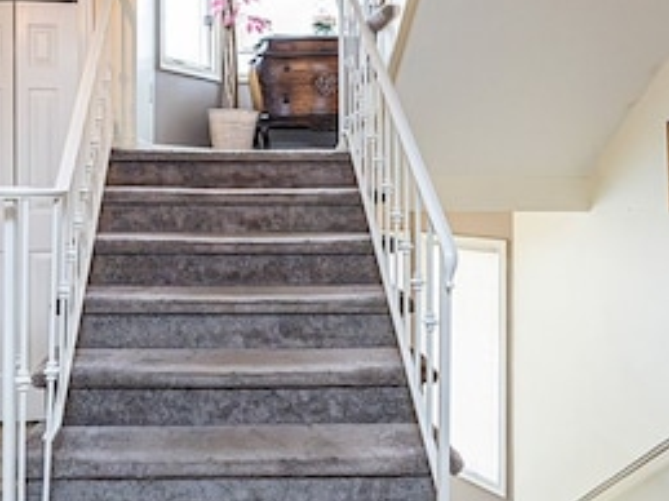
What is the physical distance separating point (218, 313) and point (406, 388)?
0.67m

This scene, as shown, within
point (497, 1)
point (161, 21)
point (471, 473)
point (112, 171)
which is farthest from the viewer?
point (471, 473)

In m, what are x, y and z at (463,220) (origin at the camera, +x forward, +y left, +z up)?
(4.72, -0.78, 0.21)

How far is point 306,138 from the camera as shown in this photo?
4635 mm

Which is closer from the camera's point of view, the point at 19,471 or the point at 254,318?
the point at 19,471

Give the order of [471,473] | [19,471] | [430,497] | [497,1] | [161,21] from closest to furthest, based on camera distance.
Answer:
1. [19,471]
2. [430,497]
3. [497,1]
4. [161,21]
5. [471,473]

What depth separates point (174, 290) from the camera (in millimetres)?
2629

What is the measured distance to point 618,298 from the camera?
346 cm

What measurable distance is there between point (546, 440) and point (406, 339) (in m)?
2.13

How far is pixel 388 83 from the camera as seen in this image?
8.42ft

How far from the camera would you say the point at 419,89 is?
10.0ft

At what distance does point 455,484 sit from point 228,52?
3.16 meters

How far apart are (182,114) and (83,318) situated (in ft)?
7.88

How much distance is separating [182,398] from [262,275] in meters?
0.65

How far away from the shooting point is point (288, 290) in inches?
106

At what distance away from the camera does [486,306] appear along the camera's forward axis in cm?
478

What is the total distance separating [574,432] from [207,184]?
2.22 m

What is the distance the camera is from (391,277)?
8.66 ft

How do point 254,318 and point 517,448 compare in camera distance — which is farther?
point 517,448

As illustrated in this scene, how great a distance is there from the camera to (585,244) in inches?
145

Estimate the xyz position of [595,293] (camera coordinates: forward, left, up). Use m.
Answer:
(3.63, -1.19, -0.17)

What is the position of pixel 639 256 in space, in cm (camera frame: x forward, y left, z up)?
(328, -126, 0)

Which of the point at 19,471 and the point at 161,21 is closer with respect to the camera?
the point at 19,471
